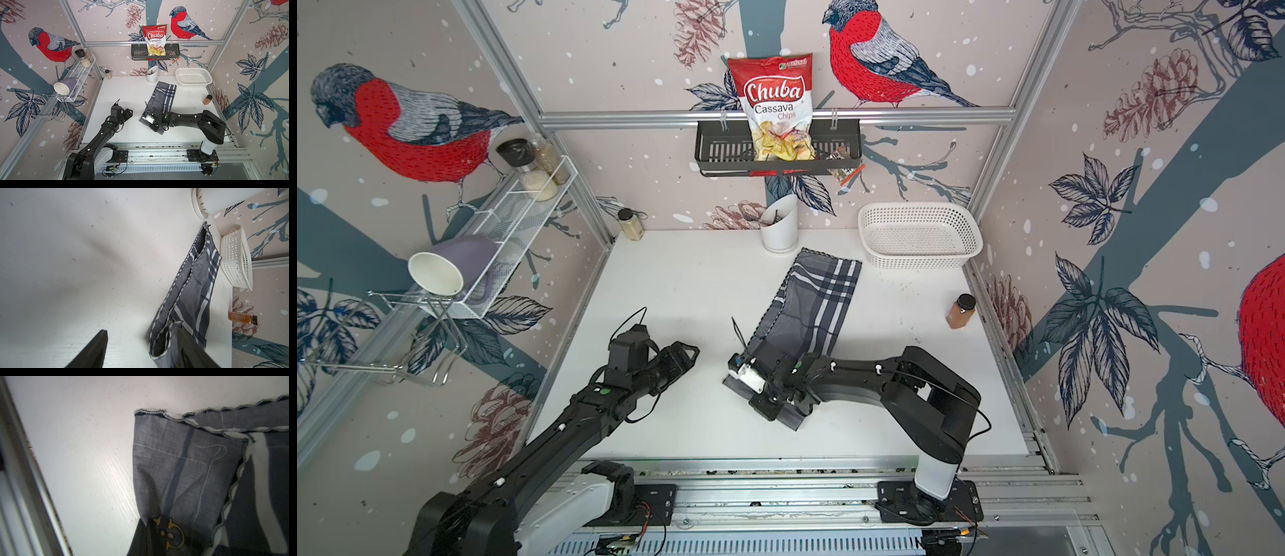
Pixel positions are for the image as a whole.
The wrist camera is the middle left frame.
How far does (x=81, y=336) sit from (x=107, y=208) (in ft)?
0.589

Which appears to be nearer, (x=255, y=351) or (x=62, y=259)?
(x=62, y=259)

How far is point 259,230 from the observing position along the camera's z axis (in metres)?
0.514

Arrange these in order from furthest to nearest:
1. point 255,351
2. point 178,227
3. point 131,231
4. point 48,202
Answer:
1. point 255,351
2. point 178,227
3. point 131,231
4. point 48,202

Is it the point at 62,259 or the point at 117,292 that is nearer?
the point at 62,259

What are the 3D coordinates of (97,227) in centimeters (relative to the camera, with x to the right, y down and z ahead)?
(-6.8, -6.9, 15.1)

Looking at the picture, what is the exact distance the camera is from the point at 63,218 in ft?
0.413

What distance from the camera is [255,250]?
621 millimetres

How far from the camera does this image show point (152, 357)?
0.168 m

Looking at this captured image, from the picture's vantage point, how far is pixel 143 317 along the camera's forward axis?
192 millimetres

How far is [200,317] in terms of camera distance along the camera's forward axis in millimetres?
316

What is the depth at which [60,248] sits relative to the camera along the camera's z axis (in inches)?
4.81

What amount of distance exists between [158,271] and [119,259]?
9.4 cm

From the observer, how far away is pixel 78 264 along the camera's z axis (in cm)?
13.3

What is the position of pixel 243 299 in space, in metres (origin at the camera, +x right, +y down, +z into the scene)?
(0.645, 0.139, 0.650)

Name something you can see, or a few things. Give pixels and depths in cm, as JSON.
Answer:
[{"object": "folded pillowcase", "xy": [195, 289], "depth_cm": 30.9}]

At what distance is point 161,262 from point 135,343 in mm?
162
